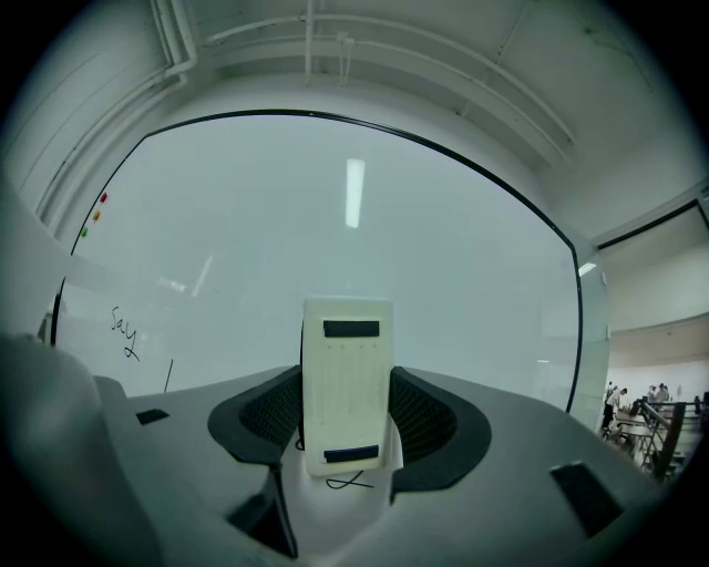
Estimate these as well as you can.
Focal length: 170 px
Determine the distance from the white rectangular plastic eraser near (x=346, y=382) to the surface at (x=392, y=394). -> Approximately 2.8 cm.
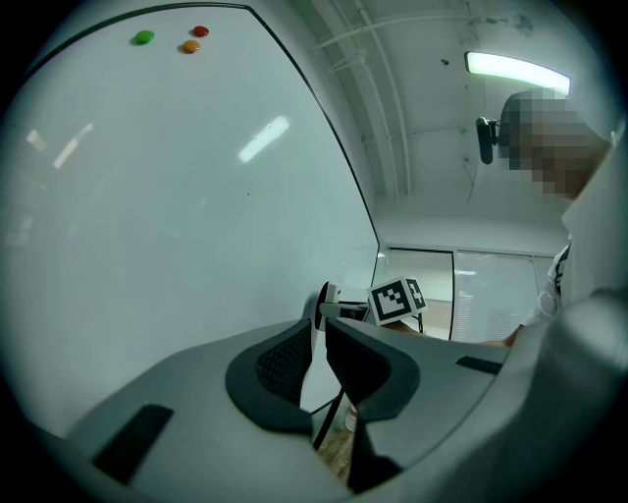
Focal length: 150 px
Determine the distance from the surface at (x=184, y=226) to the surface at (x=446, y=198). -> Approximately 308.0 cm.
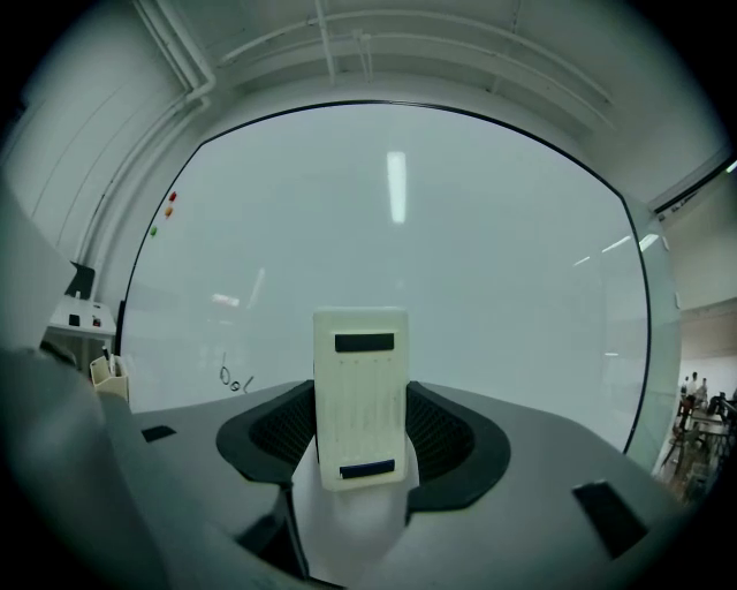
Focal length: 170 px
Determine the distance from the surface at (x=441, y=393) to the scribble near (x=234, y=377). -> Approximately 21.0 cm.
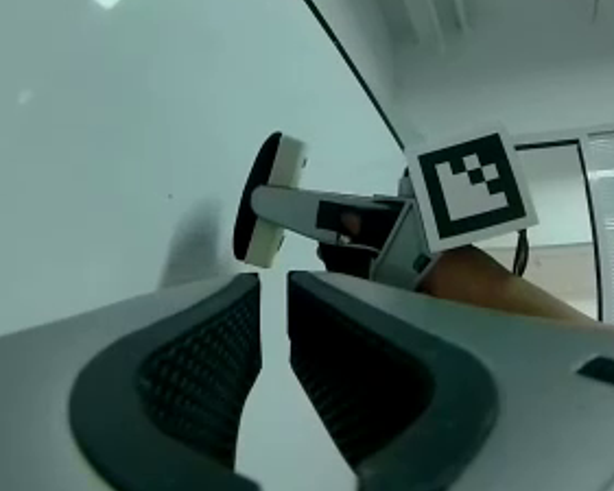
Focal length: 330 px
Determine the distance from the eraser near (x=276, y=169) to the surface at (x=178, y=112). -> Approximately 10.8 cm.
